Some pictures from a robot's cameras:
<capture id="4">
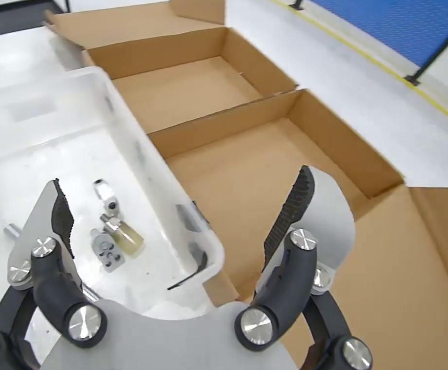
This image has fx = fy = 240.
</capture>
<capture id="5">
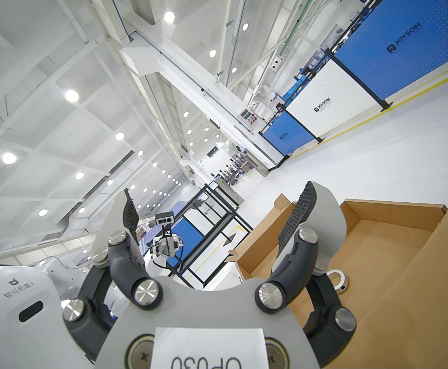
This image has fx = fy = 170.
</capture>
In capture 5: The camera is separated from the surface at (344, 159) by 230.8 centimetres.
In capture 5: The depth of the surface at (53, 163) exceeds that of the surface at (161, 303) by 321.8 centimetres.
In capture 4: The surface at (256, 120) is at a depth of 42.1 centimetres.
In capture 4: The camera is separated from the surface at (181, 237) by 29.7 centimetres.
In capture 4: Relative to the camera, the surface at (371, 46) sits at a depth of 241.4 centimetres.
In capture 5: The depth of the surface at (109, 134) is 400.6 centimetres.
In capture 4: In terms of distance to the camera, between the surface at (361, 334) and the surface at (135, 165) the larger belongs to the surface at (135, 165).
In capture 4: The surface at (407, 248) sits 34.0 centimetres from the camera.
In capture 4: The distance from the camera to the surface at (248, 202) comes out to 35.4 centimetres.
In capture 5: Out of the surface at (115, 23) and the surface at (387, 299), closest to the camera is the surface at (387, 299).
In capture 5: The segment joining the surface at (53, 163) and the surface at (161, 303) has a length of 478.7 centimetres.
